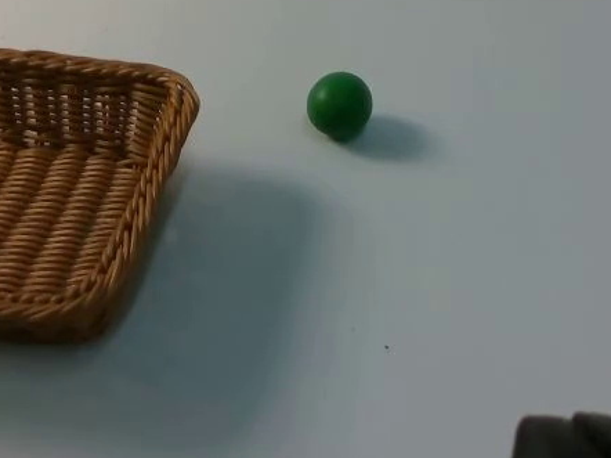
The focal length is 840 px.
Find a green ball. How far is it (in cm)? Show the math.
Position in the image: (339, 98)
Edges: (314, 87), (367, 122)
Apparent span = √((367 - 314)² + (122 - 87)²) = 64 px
Actual span ≈ 4.2 cm
Depth = focal length · actual span / apparent span = 840 · 4.2 / 64 = 55.1 cm
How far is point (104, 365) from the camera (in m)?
0.459
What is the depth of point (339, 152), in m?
0.563
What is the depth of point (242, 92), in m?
0.611
